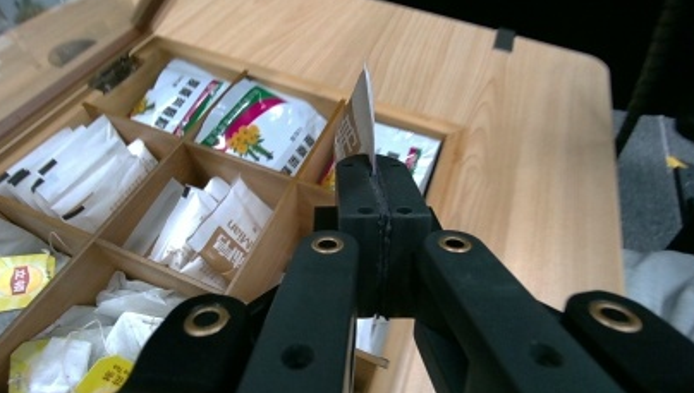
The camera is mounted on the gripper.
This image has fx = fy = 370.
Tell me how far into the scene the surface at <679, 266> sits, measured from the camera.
12.9 in
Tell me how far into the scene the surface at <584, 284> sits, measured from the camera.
10.1 in
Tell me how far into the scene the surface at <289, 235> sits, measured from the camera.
8.0 in
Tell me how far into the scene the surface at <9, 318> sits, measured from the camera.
6.1 in
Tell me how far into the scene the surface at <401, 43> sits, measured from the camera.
16.3 in
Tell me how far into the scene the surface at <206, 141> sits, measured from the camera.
8.3 in
